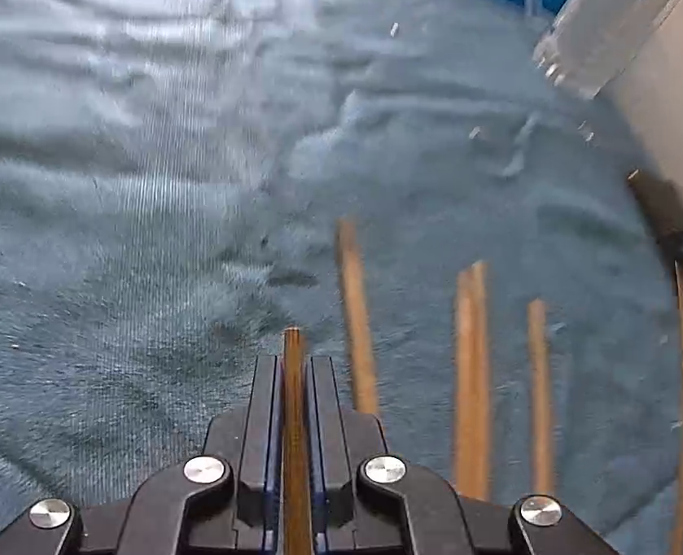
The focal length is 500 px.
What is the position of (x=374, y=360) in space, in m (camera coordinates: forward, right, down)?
(0.194, 0.013, 0.032)

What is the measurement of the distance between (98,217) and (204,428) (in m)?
0.090

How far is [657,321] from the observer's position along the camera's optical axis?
0.956ft

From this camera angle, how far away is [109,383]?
148 mm

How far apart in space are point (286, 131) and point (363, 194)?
4.9cm

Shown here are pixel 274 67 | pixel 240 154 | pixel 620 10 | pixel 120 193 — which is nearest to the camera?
pixel 120 193

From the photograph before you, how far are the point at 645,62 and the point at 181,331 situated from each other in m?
0.645

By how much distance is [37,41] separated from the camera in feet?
0.673

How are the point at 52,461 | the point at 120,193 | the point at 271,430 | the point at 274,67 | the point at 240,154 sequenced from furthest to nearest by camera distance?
the point at 274,67 > the point at 240,154 > the point at 120,193 > the point at 52,461 > the point at 271,430

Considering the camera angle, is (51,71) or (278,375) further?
(51,71)

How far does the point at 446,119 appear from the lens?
299 mm

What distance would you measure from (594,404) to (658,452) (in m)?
0.063

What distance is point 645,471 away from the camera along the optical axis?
0.729 ft

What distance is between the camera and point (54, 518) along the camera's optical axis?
6.3cm

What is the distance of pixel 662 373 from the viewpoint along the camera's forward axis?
0.267 metres

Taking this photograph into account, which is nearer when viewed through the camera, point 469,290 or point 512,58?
point 469,290

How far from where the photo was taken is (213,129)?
8.67 inches

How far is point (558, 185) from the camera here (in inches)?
12.44

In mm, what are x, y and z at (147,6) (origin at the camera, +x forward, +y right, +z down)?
(251, -114, -162)

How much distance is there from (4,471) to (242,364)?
9.0cm

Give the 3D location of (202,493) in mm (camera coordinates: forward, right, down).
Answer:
(75, -22, 36)

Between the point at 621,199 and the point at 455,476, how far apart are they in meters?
0.281

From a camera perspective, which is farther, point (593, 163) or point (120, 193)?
point (593, 163)
